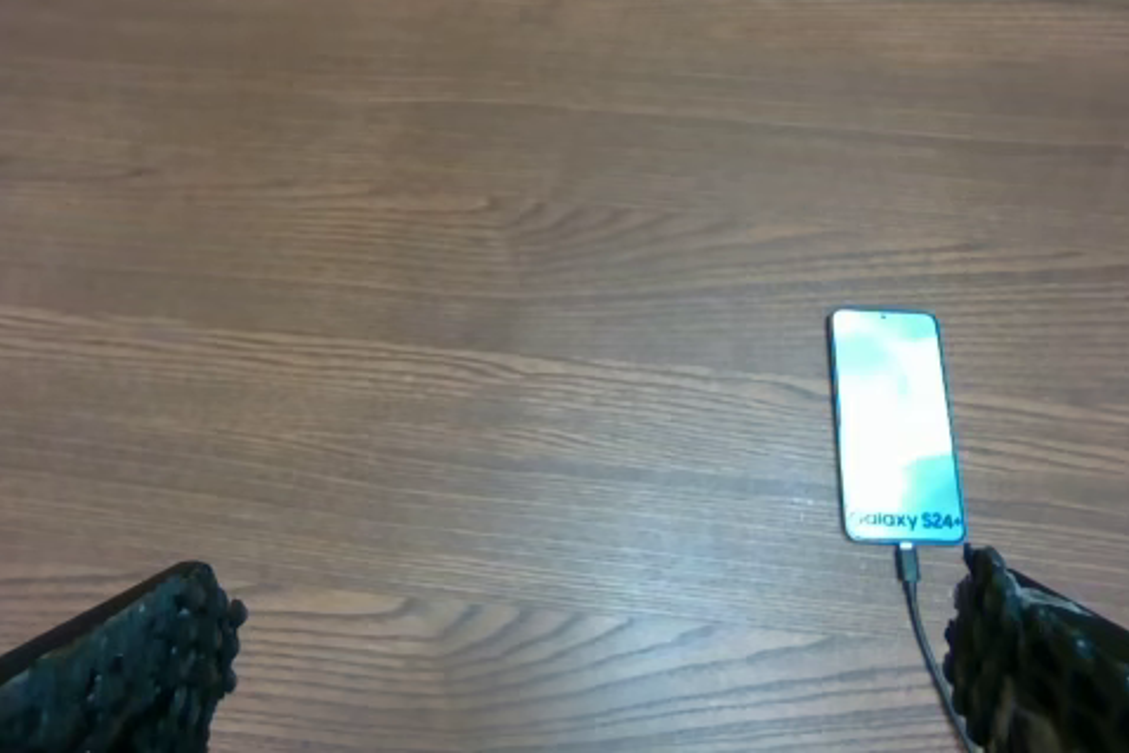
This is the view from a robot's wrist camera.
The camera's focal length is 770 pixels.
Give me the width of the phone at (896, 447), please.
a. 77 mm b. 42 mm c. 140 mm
a. 77 mm

